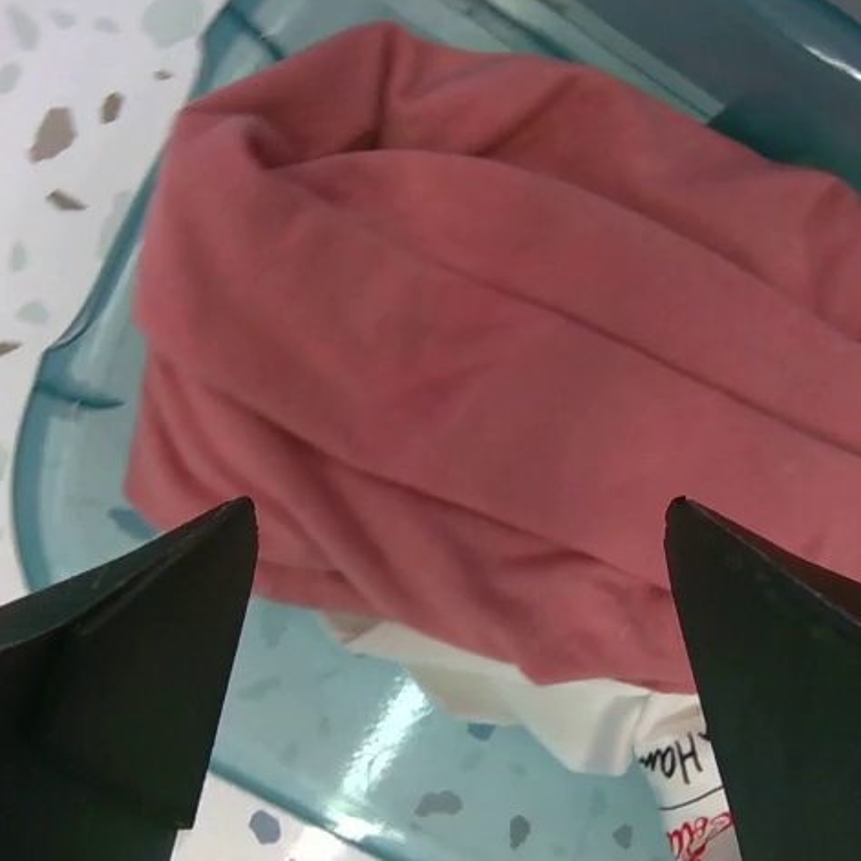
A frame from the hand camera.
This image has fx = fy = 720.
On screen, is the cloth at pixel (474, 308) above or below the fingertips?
Above.
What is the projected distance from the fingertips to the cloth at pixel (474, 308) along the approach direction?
64 millimeters.
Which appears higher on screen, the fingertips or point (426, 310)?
Point (426, 310).
